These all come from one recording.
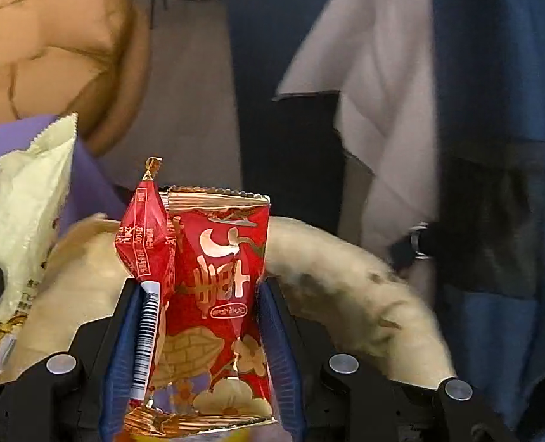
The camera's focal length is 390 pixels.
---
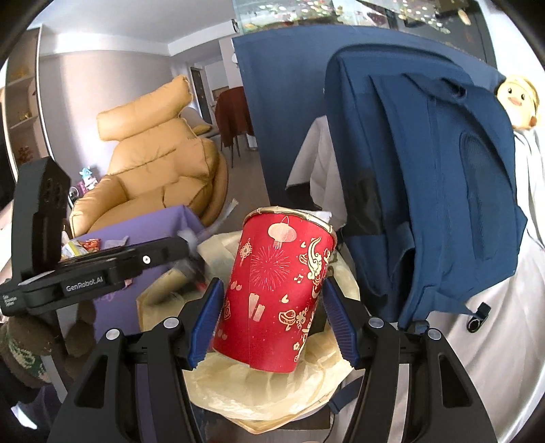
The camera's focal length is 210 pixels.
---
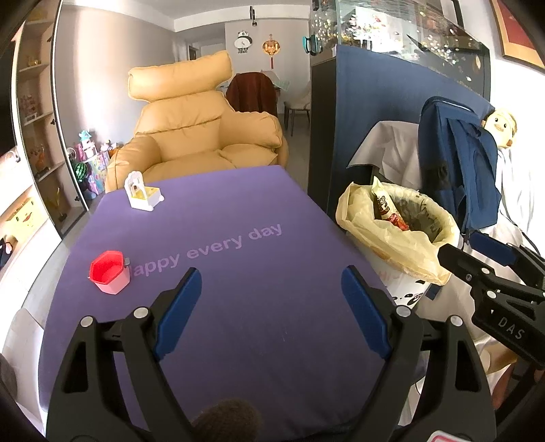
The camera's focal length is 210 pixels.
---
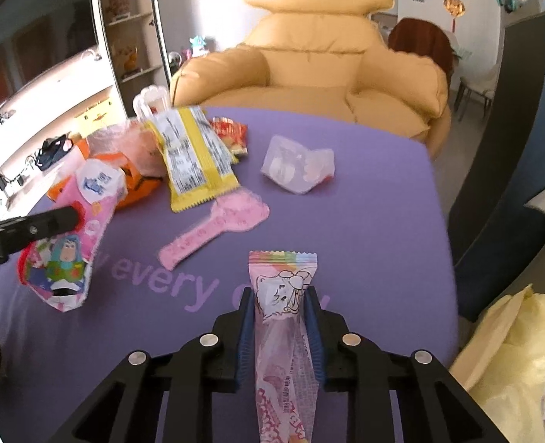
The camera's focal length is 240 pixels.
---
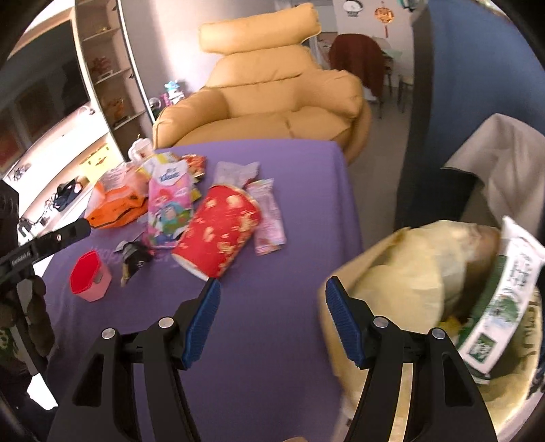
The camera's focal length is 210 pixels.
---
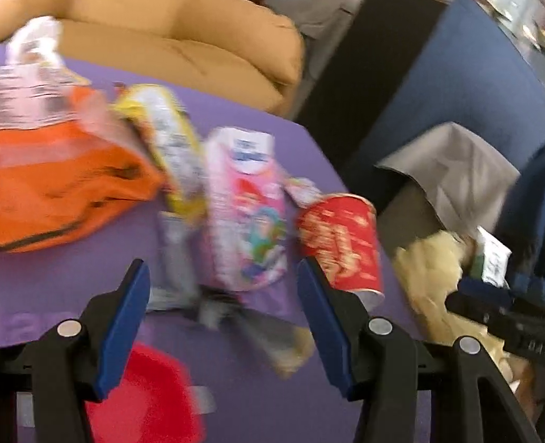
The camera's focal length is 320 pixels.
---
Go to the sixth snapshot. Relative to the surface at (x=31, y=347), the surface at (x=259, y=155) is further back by 0.173 metres.
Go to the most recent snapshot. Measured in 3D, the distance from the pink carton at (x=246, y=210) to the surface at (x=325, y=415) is 0.153 metres.
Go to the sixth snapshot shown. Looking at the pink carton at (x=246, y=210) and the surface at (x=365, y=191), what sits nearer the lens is the pink carton at (x=246, y=210).
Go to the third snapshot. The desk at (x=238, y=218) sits 0.393 metres from the camera.
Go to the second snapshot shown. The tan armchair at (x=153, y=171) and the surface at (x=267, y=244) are 1.107 metres apart.
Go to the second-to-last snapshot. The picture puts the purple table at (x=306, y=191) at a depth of 0.284 metres.
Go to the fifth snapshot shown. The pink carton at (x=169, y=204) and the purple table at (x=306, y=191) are 0.183 metres apart.
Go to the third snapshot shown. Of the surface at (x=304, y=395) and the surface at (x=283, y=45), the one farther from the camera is the surface at (x=283, y=45).
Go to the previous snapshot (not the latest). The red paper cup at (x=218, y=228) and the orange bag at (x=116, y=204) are 0.240 metres apart.
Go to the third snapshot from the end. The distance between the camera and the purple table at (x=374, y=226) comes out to 0.184 metres.
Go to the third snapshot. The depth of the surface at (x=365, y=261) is 0.303 metres.
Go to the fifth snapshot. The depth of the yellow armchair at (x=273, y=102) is 0.813 metres.
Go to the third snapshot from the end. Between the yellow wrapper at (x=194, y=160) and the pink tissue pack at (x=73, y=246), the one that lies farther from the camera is the yellow wrapper.
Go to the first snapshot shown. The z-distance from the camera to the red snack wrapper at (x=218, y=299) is 0.121 metres.
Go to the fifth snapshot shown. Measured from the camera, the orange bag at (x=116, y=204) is 0.283 metres away.
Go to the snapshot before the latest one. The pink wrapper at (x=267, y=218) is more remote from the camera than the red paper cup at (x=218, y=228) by 0.054 metres.
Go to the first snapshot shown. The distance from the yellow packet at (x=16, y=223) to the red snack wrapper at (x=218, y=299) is 0.083 metres.
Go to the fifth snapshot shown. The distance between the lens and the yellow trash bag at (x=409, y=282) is 0.134 metres.
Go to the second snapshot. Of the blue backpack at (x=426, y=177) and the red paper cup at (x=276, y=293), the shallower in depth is the red paper cup.
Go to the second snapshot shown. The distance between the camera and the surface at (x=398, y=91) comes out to 0.165 metres.
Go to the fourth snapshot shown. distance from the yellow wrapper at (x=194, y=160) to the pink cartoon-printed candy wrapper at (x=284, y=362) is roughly 0.181 metres
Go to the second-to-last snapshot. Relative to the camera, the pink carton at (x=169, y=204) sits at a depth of 0.240 metres.
